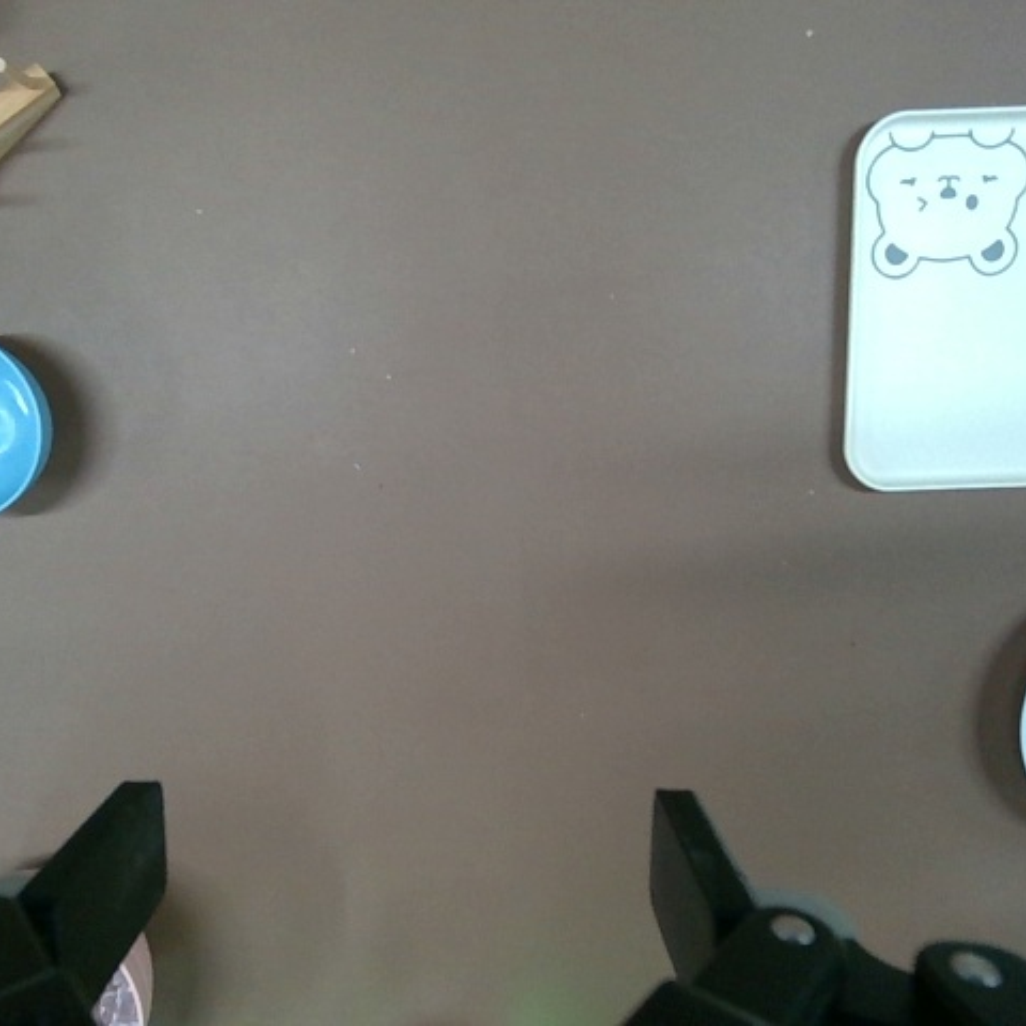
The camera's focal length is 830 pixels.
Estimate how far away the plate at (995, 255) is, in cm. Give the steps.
Actual size ≈ 26.8 cm
Opposite edges: (991, 110), (991, 486)
Size in pixels = 486 - 110 = 376 px
Distance from the camera = focal length · actual size / size in pixels = 830 · 26.8 / 376 = 59.2 cm
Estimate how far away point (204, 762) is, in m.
0.667
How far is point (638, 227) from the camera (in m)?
0.597
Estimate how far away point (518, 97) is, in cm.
58.4
